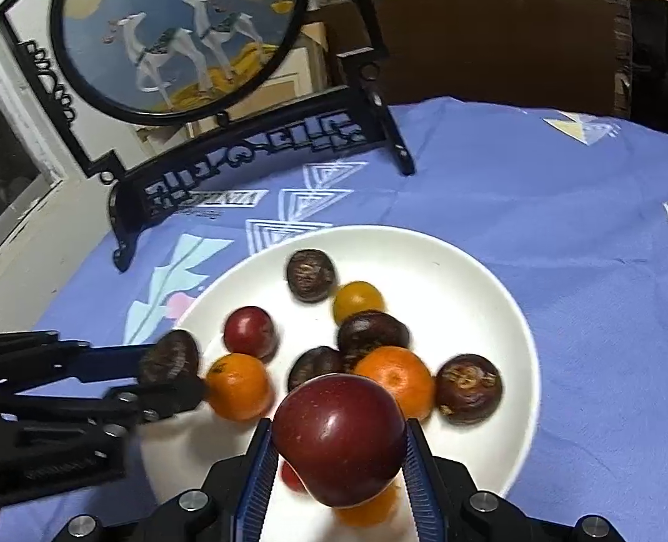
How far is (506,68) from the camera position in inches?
33.73

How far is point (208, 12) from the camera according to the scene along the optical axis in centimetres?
33.4

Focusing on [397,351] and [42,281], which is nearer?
[397,351]

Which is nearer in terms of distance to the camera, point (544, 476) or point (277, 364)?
point (544, 476)

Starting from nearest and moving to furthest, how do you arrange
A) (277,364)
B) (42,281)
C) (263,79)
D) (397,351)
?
(397,351) < (277,364) < (263,79) < (42,281)

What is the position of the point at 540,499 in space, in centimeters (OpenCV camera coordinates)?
(11.2, 11.8, 15.7)

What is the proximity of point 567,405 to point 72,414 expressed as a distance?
25.1 centimetres

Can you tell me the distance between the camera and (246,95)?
0.404 metres

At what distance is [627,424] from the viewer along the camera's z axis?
0.539 feet

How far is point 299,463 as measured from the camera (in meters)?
0.093

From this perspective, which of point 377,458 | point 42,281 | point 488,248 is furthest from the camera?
point 42,281

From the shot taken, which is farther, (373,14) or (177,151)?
(177,151)

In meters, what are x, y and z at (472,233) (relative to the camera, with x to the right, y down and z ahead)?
(0.118, -0.035, 0.316)

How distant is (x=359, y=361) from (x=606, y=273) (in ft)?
0.667

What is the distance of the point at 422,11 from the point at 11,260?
4.798 feet

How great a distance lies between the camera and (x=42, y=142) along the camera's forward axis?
101.5 cm

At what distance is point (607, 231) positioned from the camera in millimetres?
268

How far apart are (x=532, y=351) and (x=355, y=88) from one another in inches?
13.86

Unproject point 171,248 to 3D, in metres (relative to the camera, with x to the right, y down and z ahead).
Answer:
(-0.196, -0.032, 0.439)

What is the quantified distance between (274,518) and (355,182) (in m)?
0.345

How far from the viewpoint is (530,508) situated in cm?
15.5

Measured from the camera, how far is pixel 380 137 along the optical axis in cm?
46.4

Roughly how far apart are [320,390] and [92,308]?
43.0 cm
